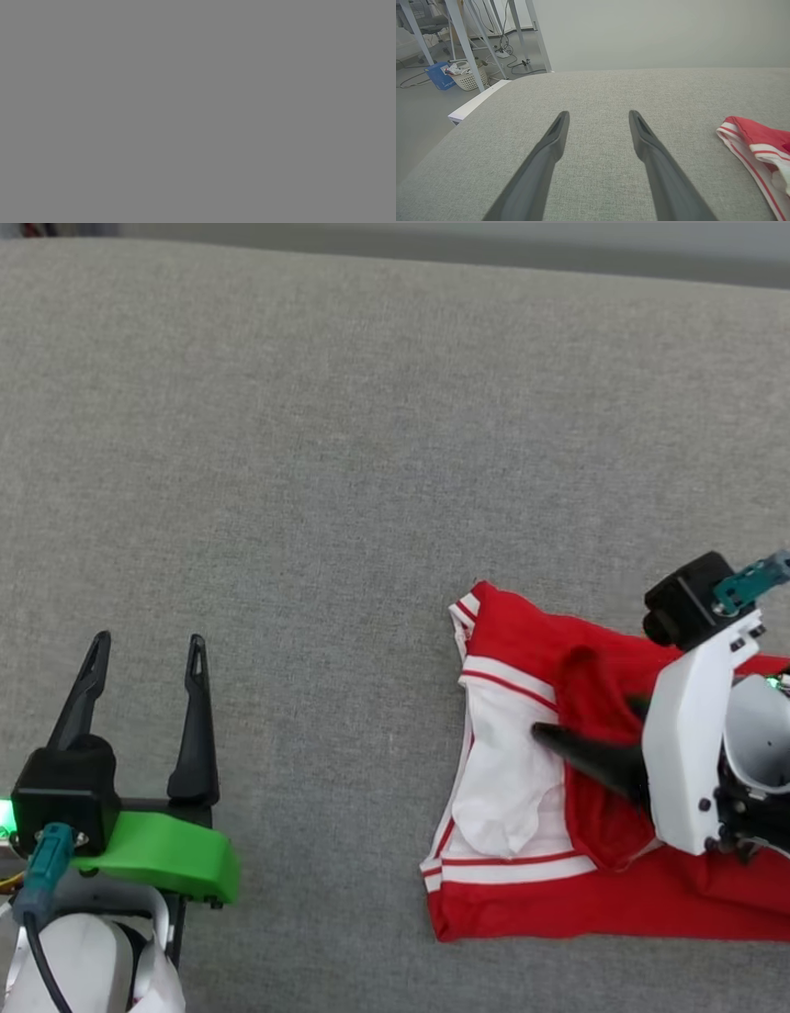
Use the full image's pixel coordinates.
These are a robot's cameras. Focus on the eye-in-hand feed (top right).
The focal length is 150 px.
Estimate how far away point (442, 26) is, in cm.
175.3
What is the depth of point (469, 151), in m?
0.230
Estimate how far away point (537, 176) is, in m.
0.063
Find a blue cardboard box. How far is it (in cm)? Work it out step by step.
Position in the image: (439, 76)
Opposite edges: (435, 63), (447, 89)
Span in the image = sqrt((447 - 435)**2 + (89 - 63)**2) = 29 px
Real span ~ 22.8 cm
Distance = focal length * real span / span in the image = 150 * 22.8 / 29 = 117.9 cm
